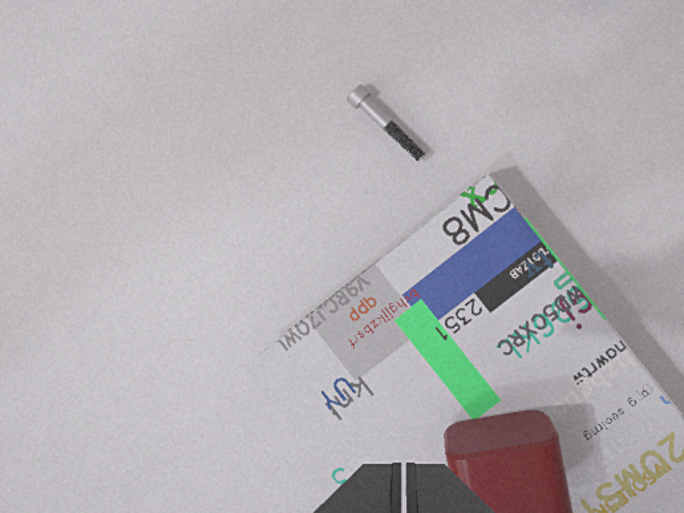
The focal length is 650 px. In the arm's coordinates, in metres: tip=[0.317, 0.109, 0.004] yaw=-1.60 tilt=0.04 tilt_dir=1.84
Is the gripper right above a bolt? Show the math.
Bolt: pixel (384, 120)
Spot straight below the gripper: (412, 355)
Offset right in the picture ≈ -0.011 m
Offset up in the picture ≈ 0.093 m
Picture right, in the arm's axes = (cos(yaw), sin(yaw)) = (cos(-1.60), sin(-1.60)) = (-0.029, -1.000)
Picture up, in the arm's axes = (-sin(yaw), cos(yaw)) = (1.000, -0.029)
Move = offset right * picture right + offset up * picture up = -0.011 * (-0.029, -1.000) + 0.093 * (1.000, -0.029) = (0.093, 0.008) m
Target = tip + move = (0.317, 0.109) + (0.093, 0.008) = (0.410, 0.117) m
Length of the move = sqrt(0.093^2 + 0.008^2) = 0.093 m
Lined up (within 0.02 m)? 0.093 >= 0.02, so no
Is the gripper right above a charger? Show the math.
Charger: pixel (512, 464)
Spot straight below the gripper: (412, 355)
Offset right in the picture ≈ 0.035 m
Offset up in the picture ≈ -0.029 m
Picture right, in the arm's axes = (cos(yaw), sin(yaw)) = (cos(-1.60), sin(-1.60)) = (-0.029, -1.000)
Picture up, in the arm's axes = (-sin(yaw), cos(yaw)) = (1.000, -0.029)
Move = offset right * picture right + offset up * picture up = 0.035 * (-0.029, -1.000) + (-0.029) * (1.000, -0.029) = (-0.030, -0.034) m
Target = tip + move = (0.317, 0.109) + (-0.030, -0.034) = (0.287, 0.075) m
Length of the move = sqrt((-0.030)^2 + (-0.034)^2) = 0.045 m
Lined up (within 0.02 m)? 0.045 >= 0.02, so no
